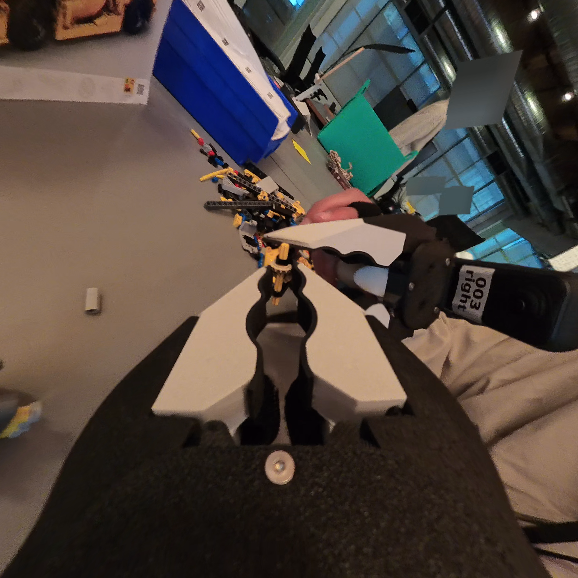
Query: From the camera's point of view, how much farther is the surface at (467, 334) than the small brick assembly located at (279, 276)? Report lengths in cm. Tell me briefly.
Result: By about 26 centimeters.
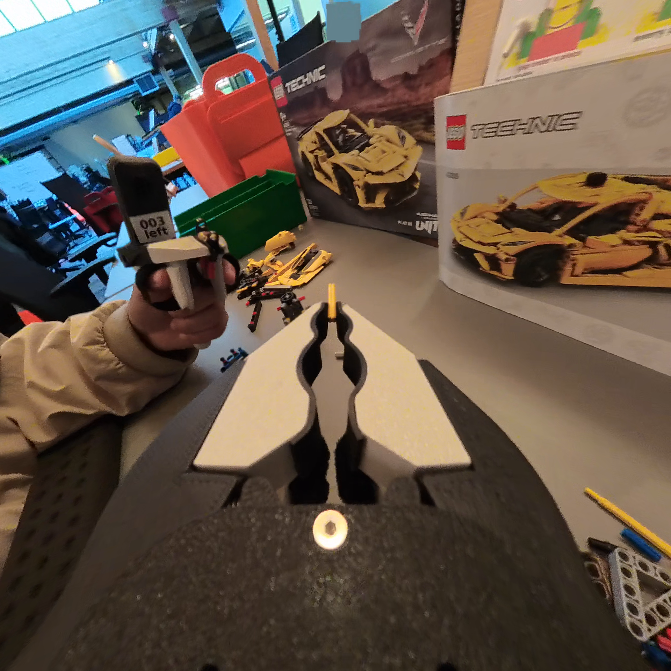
Query: From the camera's point of view, how much farther is the surface at (391, 205) than the instruction booklet located at (552, 188)? Report lengths in cm. Tell me briefly.
Result: By about 25 centimeters.
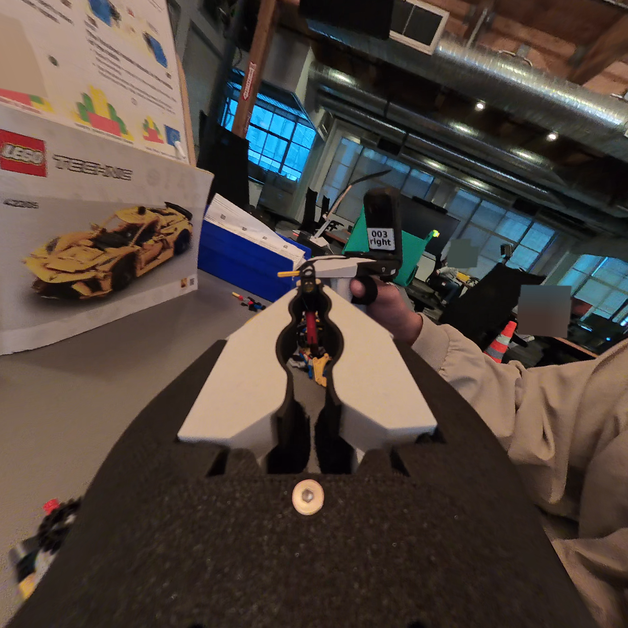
Query: From the camera's point of view, how much farther is the surface at (260, 36) than the surface at (222, 324)? Report lengths in cm. Tell me briefly.
Result: By about 306 centimeters.
